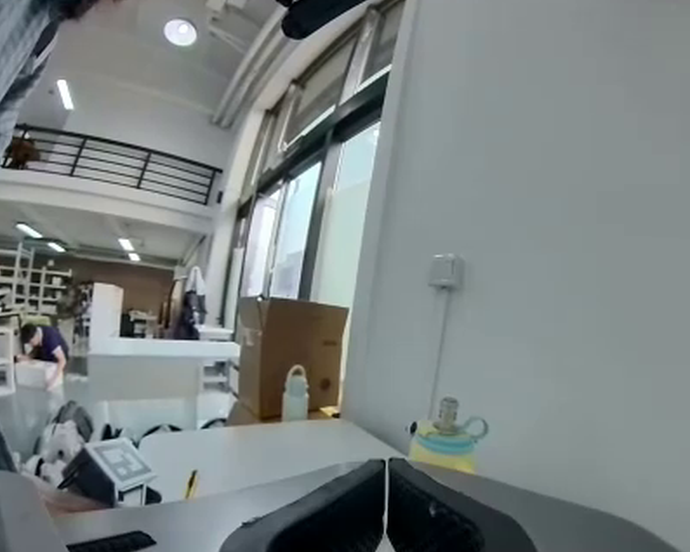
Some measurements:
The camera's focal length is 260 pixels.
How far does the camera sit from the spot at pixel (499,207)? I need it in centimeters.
60.7 centimeters

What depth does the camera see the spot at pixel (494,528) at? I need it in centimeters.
4.3 centimeters

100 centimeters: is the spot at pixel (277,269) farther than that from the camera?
yes

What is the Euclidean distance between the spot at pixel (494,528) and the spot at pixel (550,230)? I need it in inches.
25.1 inches

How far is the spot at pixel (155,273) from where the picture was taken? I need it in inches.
183.3 inches

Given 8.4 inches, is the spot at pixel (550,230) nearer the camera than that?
no

